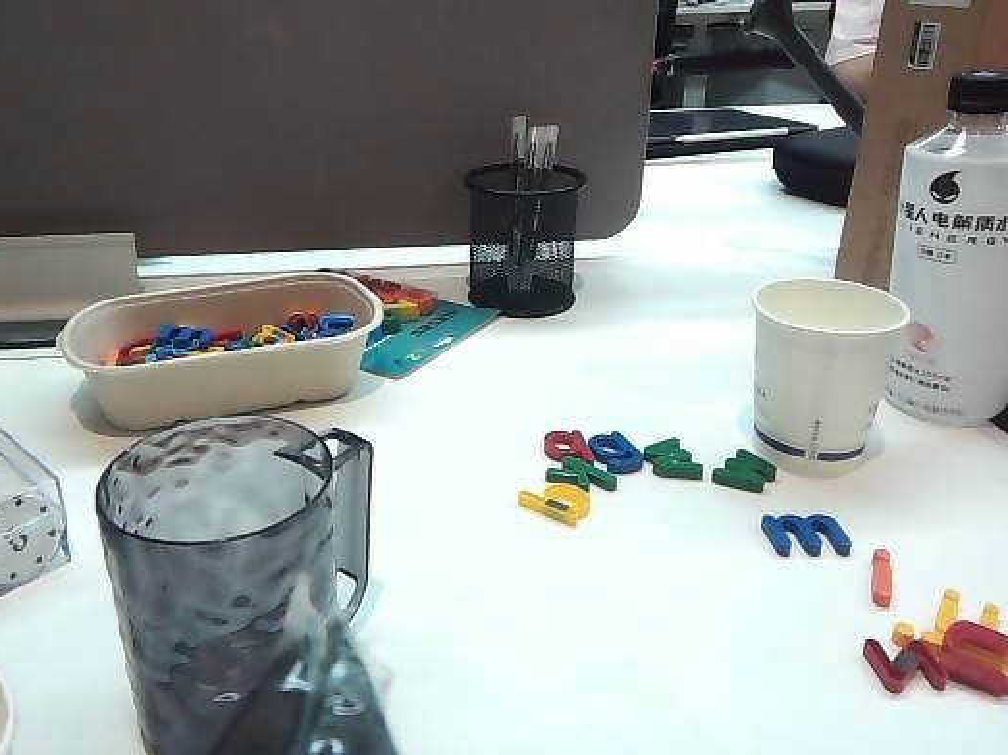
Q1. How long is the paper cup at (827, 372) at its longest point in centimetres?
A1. 9.6

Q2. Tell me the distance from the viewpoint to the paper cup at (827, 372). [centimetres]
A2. 42.1

